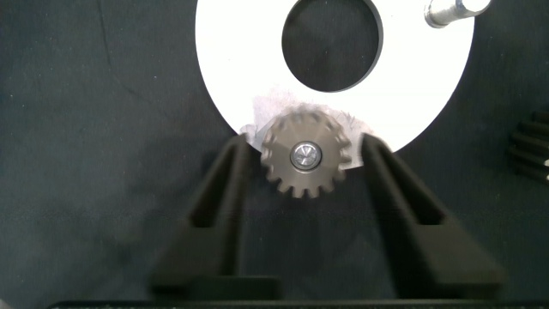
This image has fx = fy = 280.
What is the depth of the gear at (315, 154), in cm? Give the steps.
Actual size ≈ 3.6 cm
Edges: (262, 154), (345, 154)
Apparent size = 345 − 262 = 83 px
Distance from the camera = focal length × actual size ÷ apparent size = 280 × 3.6 ÷ 83 = 12.1 cm
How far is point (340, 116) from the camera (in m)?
0.149
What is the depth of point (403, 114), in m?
0.148
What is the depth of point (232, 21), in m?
0.137
